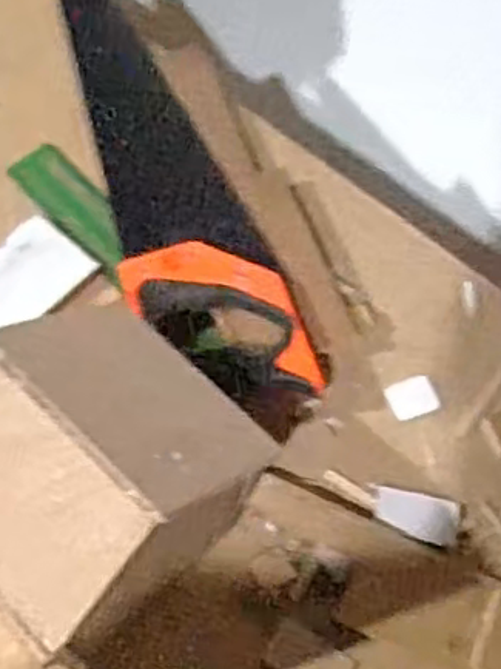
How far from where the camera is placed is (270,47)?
1189 millimetres

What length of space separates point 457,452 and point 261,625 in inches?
7.65

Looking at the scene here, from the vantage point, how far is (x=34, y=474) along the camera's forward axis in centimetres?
49.3

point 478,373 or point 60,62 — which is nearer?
point 478,373

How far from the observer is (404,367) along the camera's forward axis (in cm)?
72.2

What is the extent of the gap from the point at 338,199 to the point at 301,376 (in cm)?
19.6

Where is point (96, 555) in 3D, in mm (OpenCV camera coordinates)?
(-81, 117, 478)

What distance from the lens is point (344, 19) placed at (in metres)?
1.15

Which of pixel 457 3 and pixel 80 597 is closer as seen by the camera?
pixel 80 597

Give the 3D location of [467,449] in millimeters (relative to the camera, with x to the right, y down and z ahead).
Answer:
(160, 85, 691)

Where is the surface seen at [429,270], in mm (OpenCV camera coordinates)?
(143, -50, 766)

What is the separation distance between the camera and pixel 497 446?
0.69m

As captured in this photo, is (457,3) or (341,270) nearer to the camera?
(341,270)

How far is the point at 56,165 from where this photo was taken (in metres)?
0.78

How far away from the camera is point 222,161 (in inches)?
30.36

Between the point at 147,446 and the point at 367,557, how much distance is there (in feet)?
0.73

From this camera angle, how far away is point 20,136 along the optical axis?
79.4cm

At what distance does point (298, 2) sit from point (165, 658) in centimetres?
83.9

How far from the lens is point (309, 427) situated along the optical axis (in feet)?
2.24

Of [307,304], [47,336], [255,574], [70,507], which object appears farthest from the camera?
[307,304]

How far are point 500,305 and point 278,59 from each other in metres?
0.56

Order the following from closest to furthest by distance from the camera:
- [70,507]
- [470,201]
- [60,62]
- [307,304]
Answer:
[70,507] → [307,304] → [60,62] → [470,201]

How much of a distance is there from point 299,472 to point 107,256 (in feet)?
0.76
